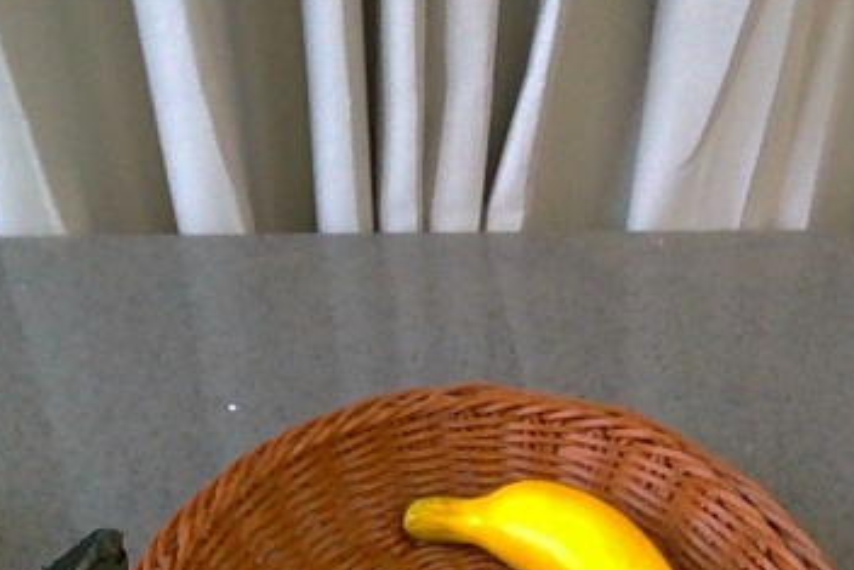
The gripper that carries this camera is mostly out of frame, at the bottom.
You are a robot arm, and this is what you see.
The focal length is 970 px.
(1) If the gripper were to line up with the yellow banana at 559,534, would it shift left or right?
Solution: Right.
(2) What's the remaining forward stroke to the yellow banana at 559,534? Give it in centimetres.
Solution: 18.9 centimetres.
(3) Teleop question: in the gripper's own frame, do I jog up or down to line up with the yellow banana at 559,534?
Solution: Down.
